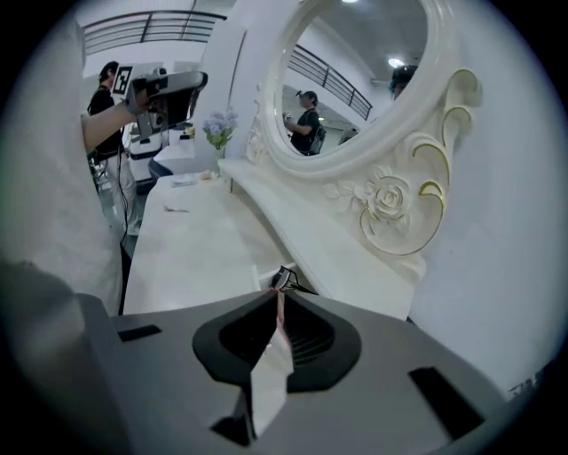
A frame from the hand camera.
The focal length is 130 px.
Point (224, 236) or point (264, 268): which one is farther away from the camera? Point (224, 236)
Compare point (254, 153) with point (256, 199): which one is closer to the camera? Point (256, 199)
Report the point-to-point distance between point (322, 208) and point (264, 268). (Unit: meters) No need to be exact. 0.18 m
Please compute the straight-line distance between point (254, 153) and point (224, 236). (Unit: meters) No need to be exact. 0.37 m
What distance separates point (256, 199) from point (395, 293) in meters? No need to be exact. 0.32 m
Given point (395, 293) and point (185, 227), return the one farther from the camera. Point (185, 227)
